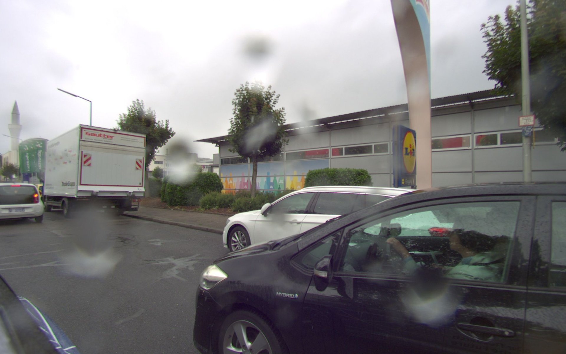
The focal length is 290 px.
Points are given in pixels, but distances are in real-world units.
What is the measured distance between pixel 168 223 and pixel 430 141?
394 inches

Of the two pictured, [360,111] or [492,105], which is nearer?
[492,105]

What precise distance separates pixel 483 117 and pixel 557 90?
7.01 metres

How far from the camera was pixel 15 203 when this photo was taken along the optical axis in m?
10.1

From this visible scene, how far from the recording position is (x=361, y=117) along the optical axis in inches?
649

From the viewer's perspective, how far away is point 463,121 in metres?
13.5

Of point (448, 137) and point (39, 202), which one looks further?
point (448, 137)

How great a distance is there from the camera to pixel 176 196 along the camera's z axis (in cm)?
1696

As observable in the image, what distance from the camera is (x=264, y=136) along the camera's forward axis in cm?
1431

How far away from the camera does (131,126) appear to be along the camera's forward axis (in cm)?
2129

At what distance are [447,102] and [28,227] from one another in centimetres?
1736

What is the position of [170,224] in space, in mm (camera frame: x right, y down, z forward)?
(-4147, 1802, 11300)

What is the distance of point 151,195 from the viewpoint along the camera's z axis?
25.0 m

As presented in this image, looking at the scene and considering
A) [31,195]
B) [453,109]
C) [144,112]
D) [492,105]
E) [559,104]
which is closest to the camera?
[559,104]

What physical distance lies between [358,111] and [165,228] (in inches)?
425

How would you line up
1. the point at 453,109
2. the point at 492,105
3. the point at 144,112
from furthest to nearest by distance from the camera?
the point at 144,112
the point at 453,109
the point at 492,105

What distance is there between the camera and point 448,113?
13.9 meters

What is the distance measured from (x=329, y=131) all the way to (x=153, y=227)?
38.8 feet

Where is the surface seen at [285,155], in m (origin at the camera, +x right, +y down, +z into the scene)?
(0.46, -1.42, 20.72)

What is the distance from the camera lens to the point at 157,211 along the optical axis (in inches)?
608

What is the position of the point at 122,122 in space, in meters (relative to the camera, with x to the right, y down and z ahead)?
(-11.48, -3.81, 21.64)

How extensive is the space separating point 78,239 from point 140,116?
16.2 meters
